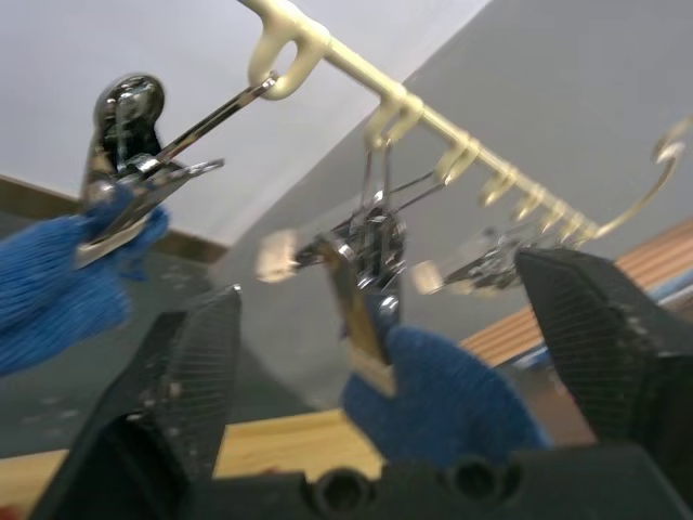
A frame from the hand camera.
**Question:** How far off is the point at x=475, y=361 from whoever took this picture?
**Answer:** It's 13.3 cm away.

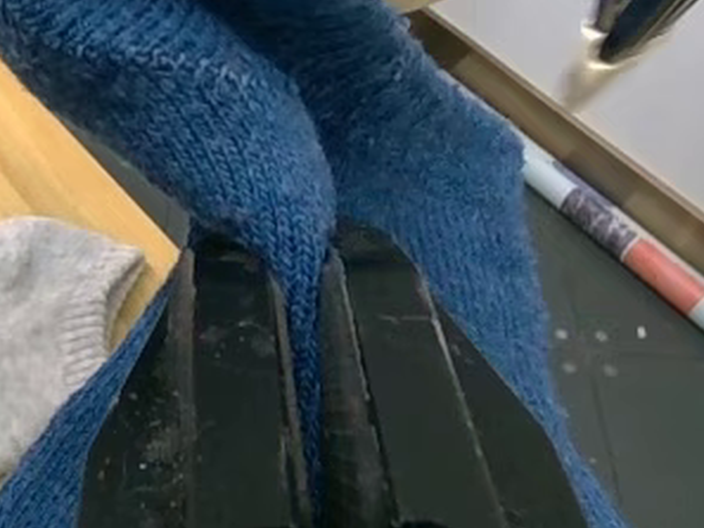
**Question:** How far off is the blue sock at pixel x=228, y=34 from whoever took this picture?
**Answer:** It's 9.4 cm away.

